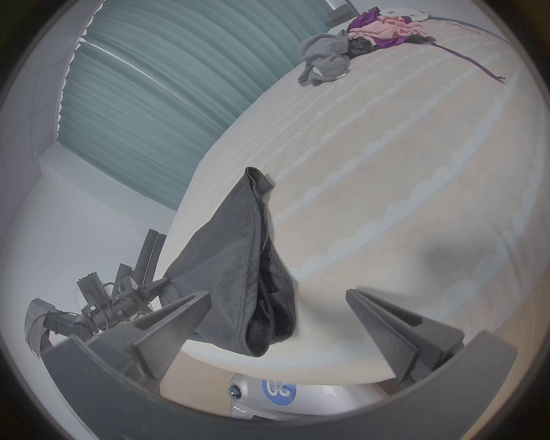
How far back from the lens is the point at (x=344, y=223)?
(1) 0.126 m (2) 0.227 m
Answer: (1) 0.126 m
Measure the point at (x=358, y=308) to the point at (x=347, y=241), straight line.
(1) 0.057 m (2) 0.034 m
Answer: (1) 0.057 m
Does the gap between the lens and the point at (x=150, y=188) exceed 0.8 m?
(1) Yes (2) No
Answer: (1) Yes
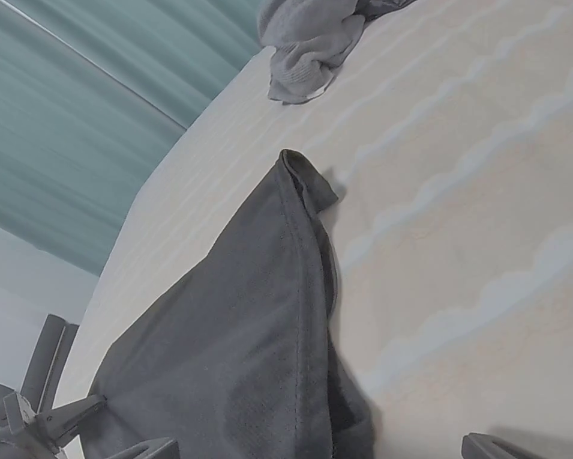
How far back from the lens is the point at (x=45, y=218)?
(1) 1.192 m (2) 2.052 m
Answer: (2) 2.052 m
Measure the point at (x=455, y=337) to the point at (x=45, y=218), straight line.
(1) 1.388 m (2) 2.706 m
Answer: (2) 2.706 m
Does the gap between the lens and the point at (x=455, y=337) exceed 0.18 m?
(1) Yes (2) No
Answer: (2) No
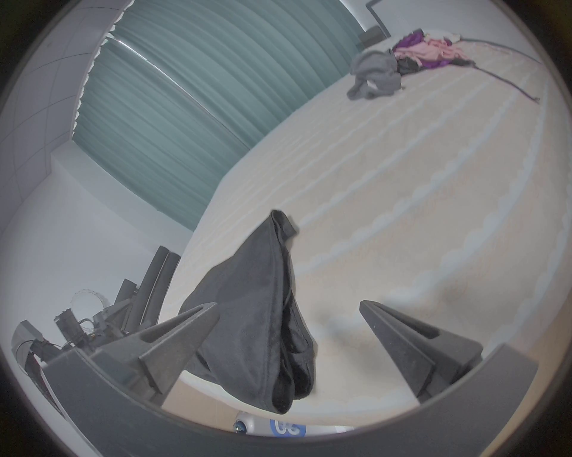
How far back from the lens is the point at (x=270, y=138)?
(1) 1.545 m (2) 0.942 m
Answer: (2) 0.942 m
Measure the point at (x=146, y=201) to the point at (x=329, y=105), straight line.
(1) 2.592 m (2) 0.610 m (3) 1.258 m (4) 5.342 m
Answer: (1) 2.592 m
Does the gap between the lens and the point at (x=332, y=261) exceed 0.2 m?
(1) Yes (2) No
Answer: (2) No
